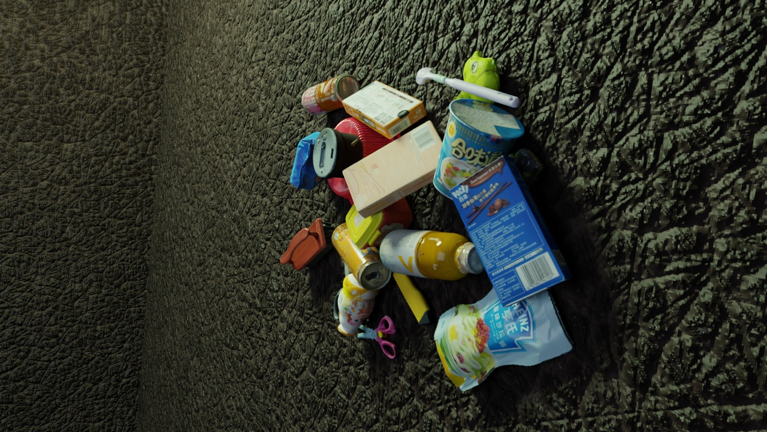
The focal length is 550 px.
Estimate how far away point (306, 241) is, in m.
1.08
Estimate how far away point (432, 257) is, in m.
0.74
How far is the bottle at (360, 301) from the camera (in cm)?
94.6
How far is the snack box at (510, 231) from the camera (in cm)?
64.0
